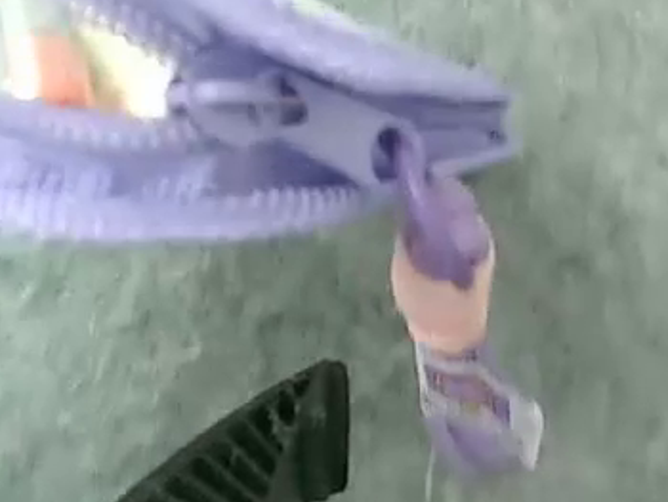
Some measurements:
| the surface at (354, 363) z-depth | 25.0 cm |
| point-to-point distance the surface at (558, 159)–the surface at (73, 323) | 15.5 cm |
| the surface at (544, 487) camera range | 23.1 cm |
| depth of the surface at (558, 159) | 26.6 cm |
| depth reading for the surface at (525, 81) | 27.8 cm |
